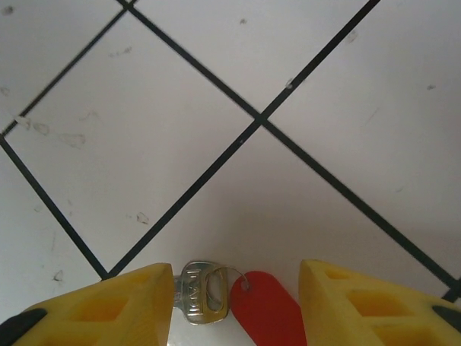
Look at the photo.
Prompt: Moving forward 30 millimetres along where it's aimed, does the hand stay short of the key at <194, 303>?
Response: No

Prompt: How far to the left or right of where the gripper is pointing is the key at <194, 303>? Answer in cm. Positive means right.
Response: -1.6

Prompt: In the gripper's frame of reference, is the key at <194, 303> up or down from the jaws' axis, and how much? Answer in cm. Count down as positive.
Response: 3.5

